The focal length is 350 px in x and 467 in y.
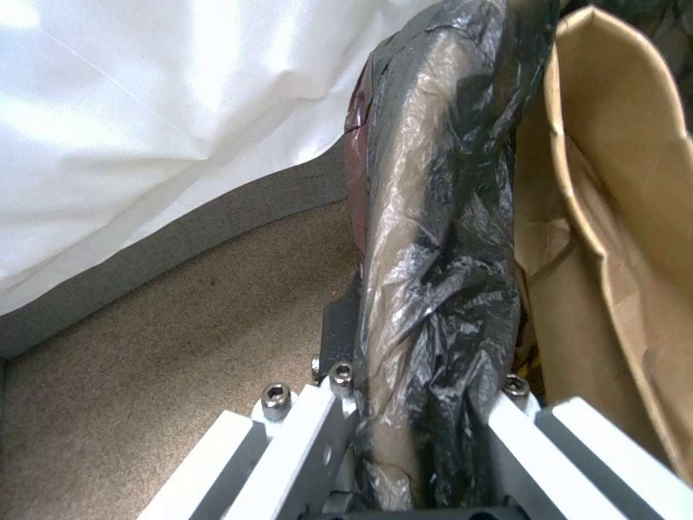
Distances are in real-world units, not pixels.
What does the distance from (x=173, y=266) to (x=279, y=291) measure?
6.66 inches

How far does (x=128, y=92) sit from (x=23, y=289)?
195 mm

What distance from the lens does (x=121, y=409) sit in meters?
0.451

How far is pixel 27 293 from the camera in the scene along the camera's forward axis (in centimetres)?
30.7

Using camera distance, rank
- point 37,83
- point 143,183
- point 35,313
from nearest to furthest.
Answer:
point 37,83 < point 143,183 < point 35,313

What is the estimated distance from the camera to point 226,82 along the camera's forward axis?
0.216 metres

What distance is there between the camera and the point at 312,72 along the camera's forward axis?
0.221m

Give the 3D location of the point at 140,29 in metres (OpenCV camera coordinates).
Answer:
(-0.112, -0.096, 0.190)

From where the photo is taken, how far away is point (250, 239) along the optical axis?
54.1cm

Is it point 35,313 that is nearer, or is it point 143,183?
point 143,183

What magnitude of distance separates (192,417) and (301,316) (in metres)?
0.166

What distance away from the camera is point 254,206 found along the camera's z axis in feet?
1.702

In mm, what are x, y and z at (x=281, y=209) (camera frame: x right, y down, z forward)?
(-98, -61, 540)

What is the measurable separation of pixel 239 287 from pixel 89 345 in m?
0.217

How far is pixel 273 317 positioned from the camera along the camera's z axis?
0.486 meters

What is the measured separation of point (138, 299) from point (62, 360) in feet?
0.375

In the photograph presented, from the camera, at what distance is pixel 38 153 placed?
0.202 metres

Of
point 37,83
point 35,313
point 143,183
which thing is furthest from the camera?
point 35,313

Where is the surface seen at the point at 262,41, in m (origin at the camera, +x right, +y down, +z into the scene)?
(-0.048, -0.096, 0.202)

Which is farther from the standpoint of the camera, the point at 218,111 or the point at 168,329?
the point at 168,329

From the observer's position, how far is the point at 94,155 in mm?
218

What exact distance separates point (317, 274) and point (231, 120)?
28.8cm

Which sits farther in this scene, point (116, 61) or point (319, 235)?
point (319, 235)
